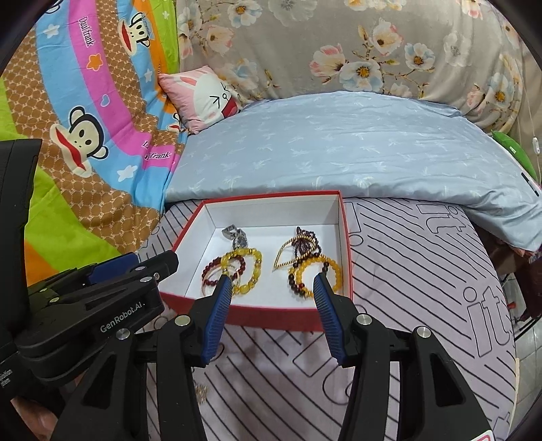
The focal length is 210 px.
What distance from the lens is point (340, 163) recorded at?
1.340 feet

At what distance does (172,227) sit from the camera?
16.33 inches

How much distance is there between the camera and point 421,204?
32.2cm

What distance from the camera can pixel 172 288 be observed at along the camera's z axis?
258 millimetres

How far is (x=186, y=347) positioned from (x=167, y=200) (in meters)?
0.481

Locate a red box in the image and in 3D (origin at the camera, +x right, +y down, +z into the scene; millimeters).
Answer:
[271,313], at (-1, 80, 188)

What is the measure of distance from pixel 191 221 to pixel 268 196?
0.417 ft

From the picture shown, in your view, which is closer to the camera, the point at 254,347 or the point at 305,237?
the point at 254,347

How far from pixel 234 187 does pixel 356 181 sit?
0.235 metres

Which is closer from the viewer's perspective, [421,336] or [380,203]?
[421,336]

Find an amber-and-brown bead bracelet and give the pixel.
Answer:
(315,272)

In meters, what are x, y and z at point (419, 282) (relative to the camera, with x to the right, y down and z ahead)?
(0.195, 0.071, 0.221)

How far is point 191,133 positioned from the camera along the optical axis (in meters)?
0.808

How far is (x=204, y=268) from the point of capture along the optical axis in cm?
31.6

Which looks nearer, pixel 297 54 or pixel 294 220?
pixel 294 220

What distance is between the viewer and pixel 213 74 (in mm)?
850

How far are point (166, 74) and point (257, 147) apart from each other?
0.631 meters

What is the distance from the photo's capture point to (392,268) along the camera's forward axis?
0.249 metres

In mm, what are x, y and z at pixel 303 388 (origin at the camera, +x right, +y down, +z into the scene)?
(33, 166, 170)

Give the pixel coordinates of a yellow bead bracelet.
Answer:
(249,269)
